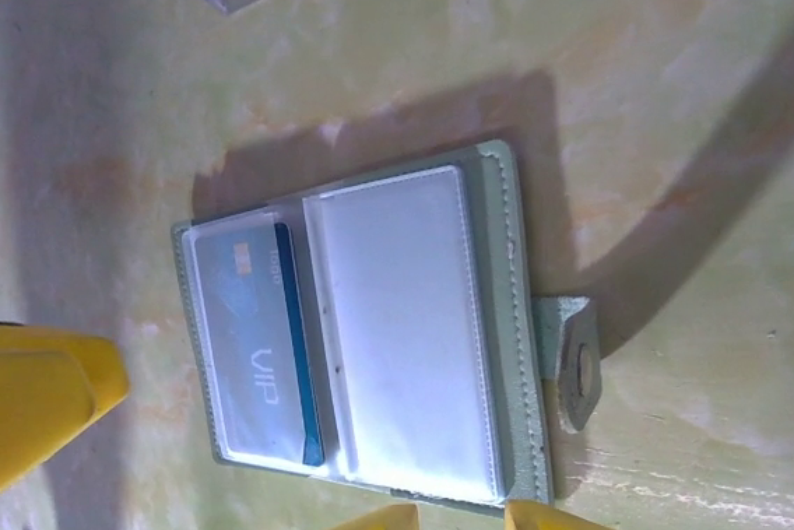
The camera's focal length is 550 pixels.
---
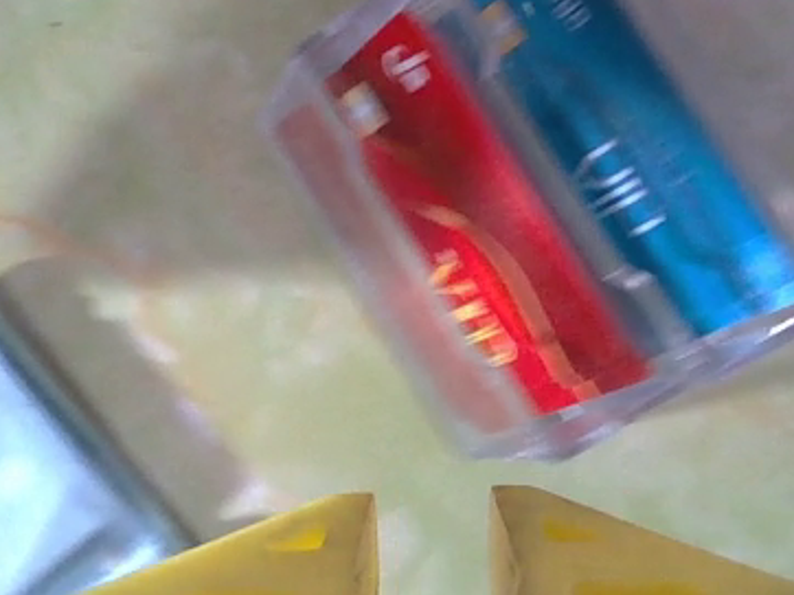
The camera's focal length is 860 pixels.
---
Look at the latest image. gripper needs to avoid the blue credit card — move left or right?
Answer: left
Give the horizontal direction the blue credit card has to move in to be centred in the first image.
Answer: right
